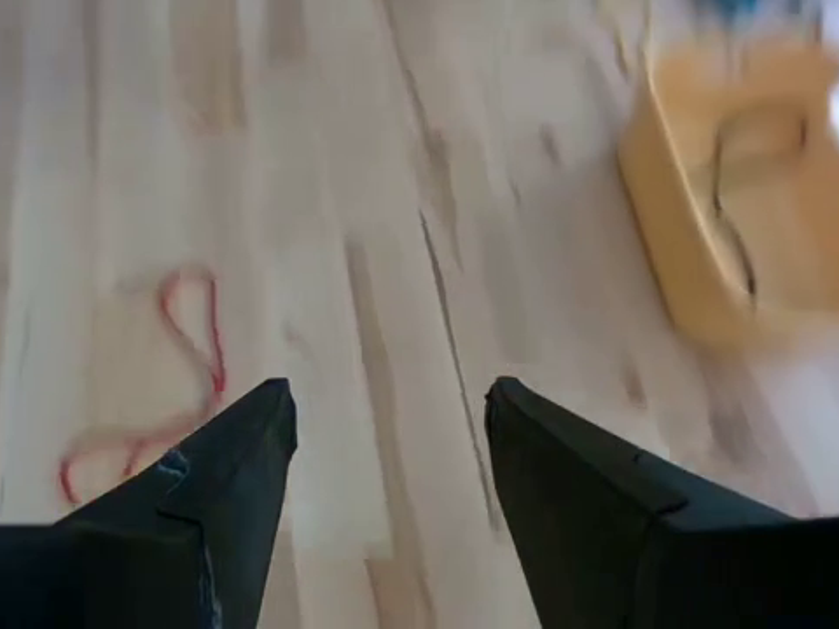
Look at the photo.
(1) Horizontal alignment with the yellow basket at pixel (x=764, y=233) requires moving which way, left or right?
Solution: right
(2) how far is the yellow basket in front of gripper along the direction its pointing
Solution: roughly 7.9 in
